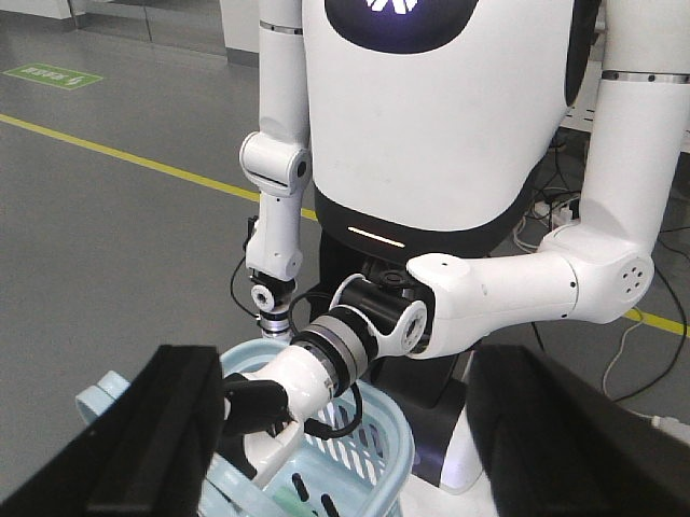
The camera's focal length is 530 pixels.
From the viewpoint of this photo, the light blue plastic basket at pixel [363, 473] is 57 centimetres away.
